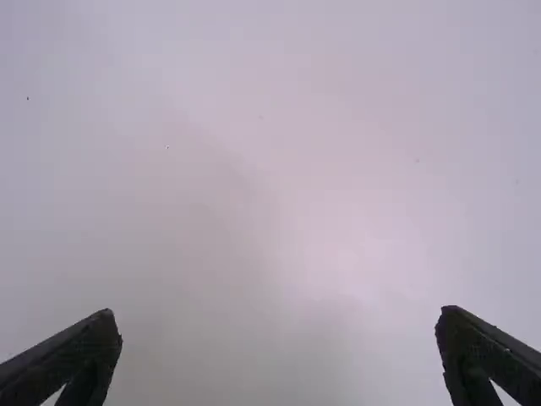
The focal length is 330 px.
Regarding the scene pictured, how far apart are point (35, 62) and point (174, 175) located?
0.11 m

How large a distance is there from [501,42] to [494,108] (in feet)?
0.16

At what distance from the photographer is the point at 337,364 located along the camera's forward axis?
0.516 feet

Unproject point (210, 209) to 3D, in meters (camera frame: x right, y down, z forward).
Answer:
(-0.035, 0.002, 0.174)

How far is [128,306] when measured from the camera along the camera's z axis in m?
0.16

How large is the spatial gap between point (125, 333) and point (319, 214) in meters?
0.11

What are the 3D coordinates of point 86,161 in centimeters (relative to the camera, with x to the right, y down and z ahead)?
(-10.4, -2.5, 17.8)

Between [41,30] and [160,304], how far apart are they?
181 mm

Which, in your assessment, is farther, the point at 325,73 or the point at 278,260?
the point at 325,73

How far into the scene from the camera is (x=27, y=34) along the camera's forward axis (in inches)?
7.77

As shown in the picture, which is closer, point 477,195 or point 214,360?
point 214,360

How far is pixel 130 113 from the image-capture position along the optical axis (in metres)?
0.19

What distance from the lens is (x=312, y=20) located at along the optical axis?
20.7cm

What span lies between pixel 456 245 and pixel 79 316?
0.637ft

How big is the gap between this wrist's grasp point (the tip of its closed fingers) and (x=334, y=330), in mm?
76

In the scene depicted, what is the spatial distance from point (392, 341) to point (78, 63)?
23.3cm

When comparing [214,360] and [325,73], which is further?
[325,73]

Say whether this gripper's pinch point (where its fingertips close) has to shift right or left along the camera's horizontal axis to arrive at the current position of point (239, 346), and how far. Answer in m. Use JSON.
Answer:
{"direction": "left", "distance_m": 0.019}

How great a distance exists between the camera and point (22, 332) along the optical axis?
155 mm

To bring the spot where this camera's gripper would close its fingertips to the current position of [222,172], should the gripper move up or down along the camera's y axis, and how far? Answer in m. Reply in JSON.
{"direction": "up", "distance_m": 0.053}

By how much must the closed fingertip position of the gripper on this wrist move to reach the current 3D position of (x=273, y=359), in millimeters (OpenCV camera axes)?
(-3, 39, 62)

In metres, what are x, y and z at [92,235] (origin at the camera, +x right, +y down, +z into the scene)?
(-0.095, 0.015, 0.168)

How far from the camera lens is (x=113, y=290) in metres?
0.16

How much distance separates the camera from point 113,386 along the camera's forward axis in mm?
151

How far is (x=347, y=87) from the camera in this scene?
0.642 feet

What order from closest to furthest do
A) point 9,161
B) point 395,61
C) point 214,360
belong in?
point 214,360, point 9,161, point 395,61

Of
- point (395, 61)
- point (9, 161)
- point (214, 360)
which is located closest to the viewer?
point (214, 360)
